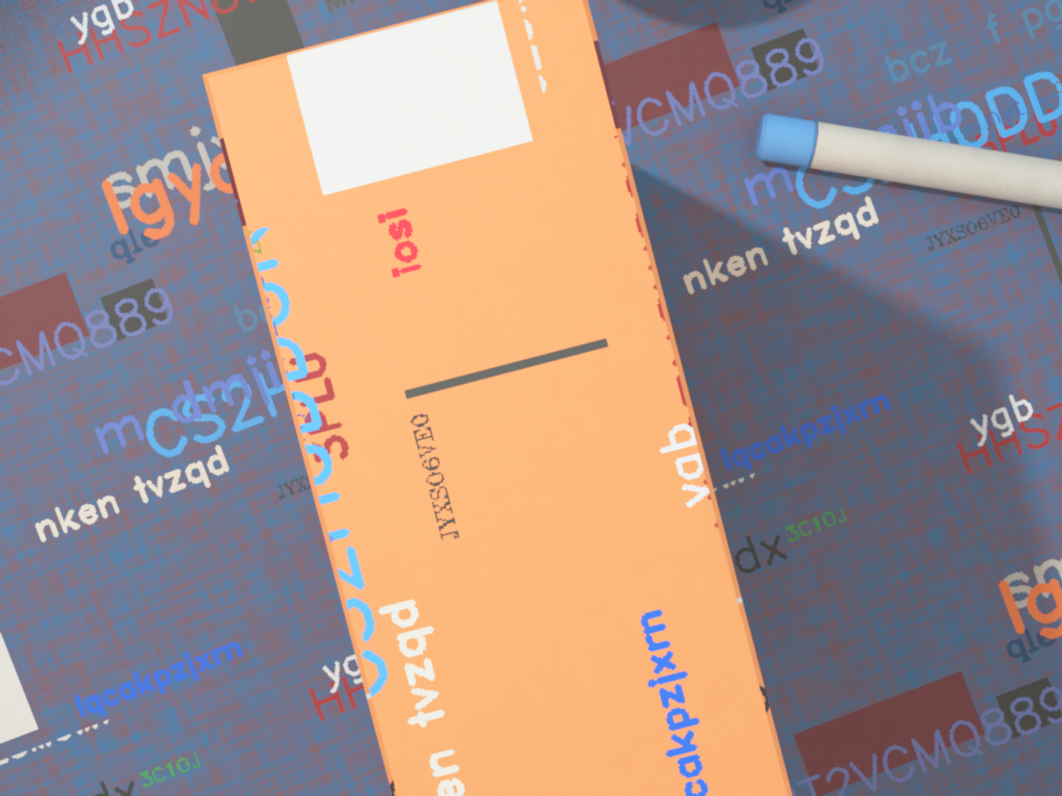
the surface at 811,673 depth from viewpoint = 519 millimetres.
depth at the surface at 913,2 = 513 millimetres.
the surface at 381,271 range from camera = 296 millimetres.
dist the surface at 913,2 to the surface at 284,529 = 213 millimetres.
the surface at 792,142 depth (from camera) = 503 millimetres.
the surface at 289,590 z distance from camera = 518 millimetres.
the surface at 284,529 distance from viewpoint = 518 millimetres.
